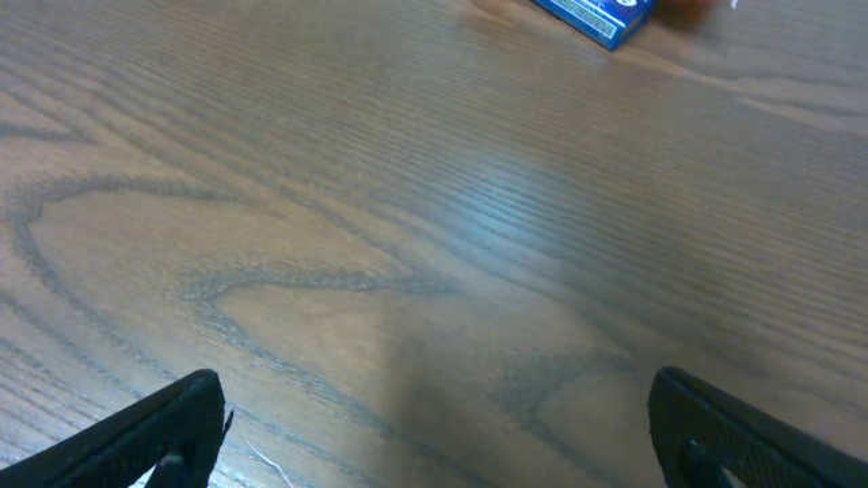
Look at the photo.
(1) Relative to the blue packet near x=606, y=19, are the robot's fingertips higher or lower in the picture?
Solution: lower
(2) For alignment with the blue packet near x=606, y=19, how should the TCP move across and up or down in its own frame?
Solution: right: 10.2cm / up: 8.4cm
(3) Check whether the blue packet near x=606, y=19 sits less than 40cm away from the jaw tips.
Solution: yes
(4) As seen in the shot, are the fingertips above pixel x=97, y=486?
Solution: yes
